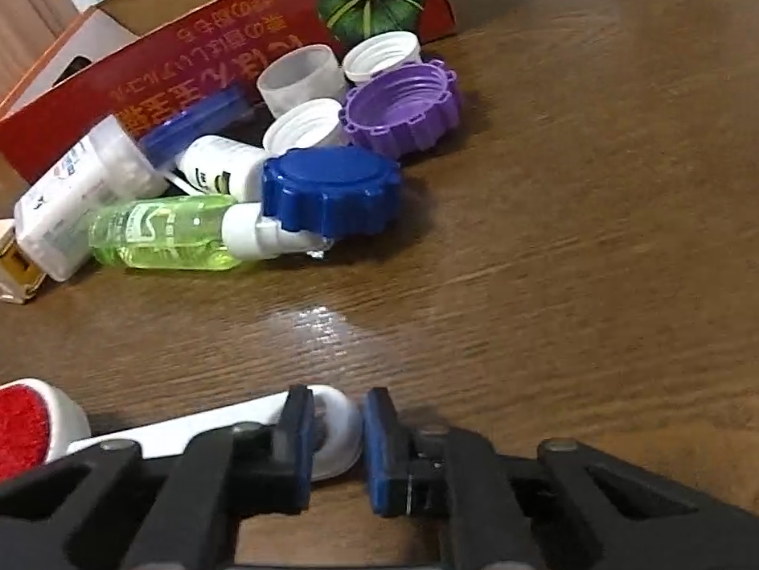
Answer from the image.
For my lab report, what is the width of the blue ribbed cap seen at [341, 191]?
~5.0 cm

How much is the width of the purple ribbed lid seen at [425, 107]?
~5.0 cm

